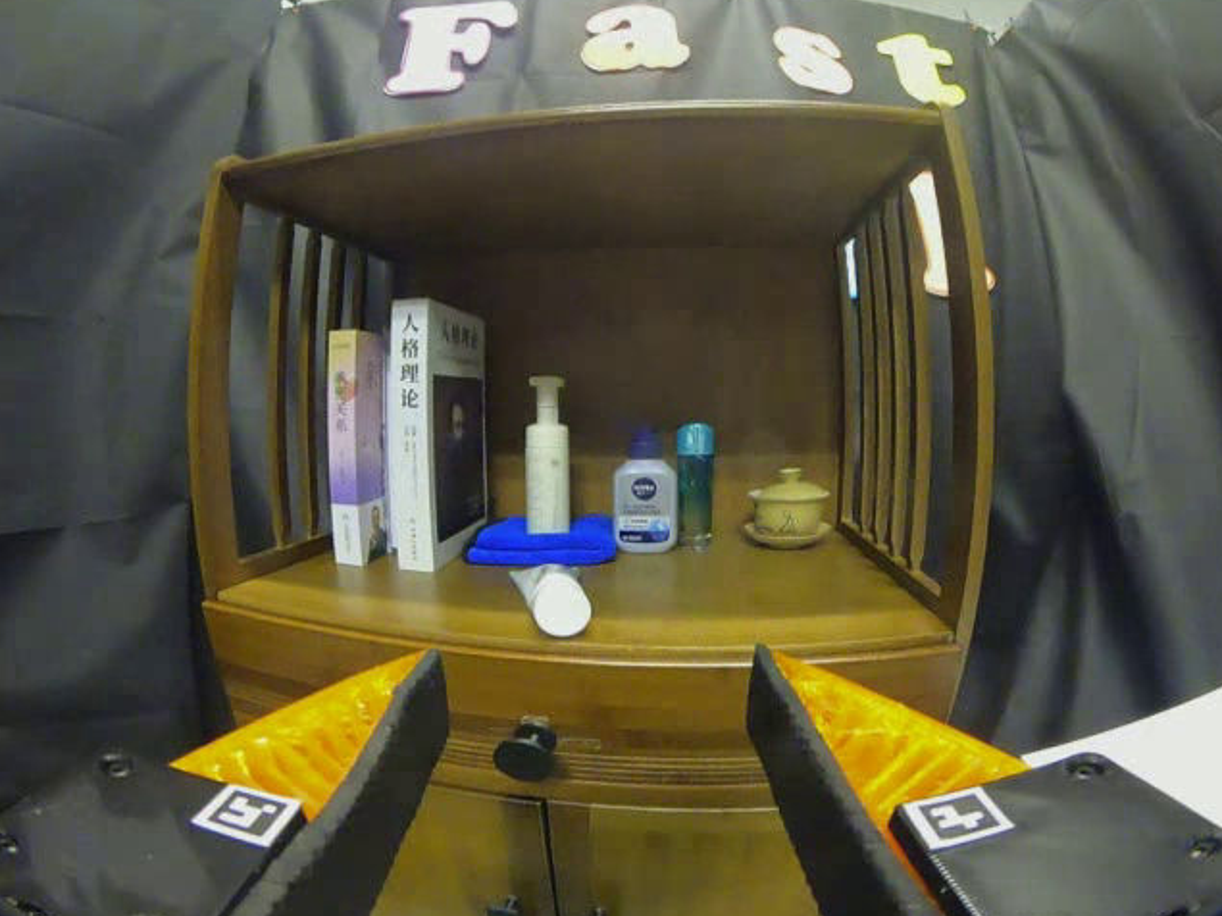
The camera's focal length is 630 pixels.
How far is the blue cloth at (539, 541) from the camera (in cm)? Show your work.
Real size ≈ 13.0 cm
Edges: (472, 543), (614, 540)
Apparent size = sqrt((614 - 472)^2 + (543 - 540)^2) = 142 px
Distance = focal length * real size / apparent size = 630 * 13.0 / 142 = 57.7 cm
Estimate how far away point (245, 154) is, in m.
1.020
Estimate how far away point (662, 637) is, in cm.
37.3
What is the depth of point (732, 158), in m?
0.451
